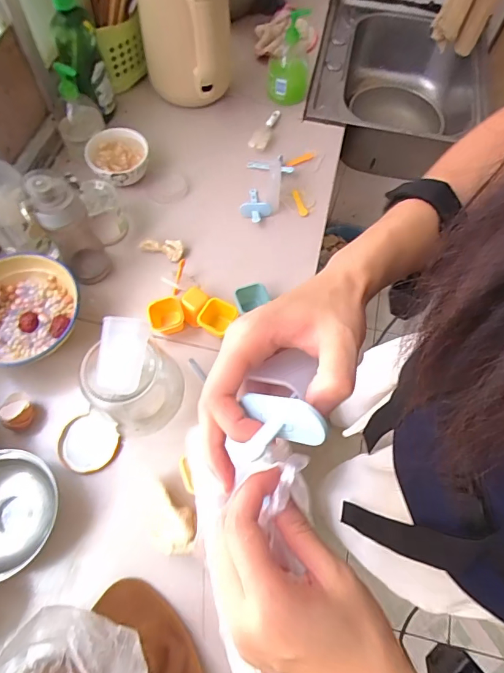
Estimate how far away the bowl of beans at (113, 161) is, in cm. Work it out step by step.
Edge pixels: (84, 156), (148, 156)
Physical size ~ 12.2 cm
Size in the image = 148 - 84 = 64 px
Focal length ~ 410 px
Depth = focal length * physical size / size in the image = 410 * 12.2 / 64 = 78.2 cm
